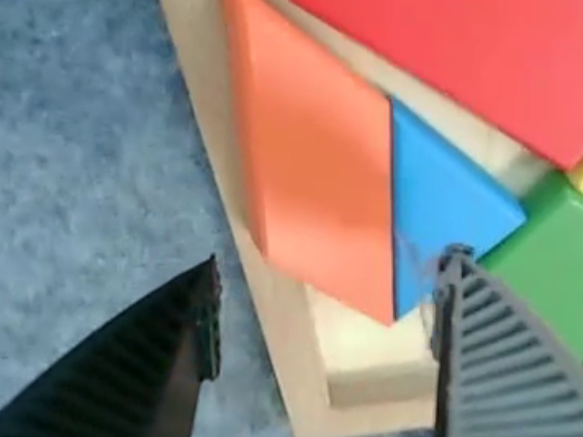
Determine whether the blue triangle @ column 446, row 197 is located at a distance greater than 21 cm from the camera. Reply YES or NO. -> NO
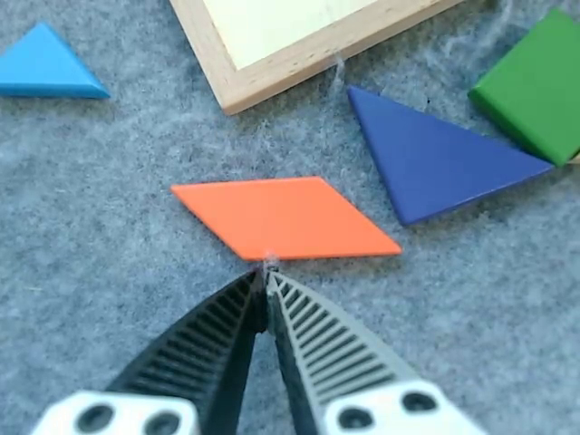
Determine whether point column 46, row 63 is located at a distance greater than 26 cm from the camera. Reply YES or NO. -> NO
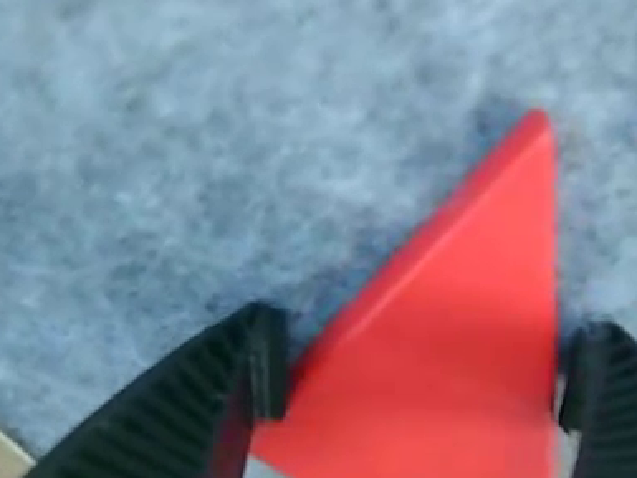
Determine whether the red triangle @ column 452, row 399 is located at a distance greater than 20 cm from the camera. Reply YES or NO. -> NO
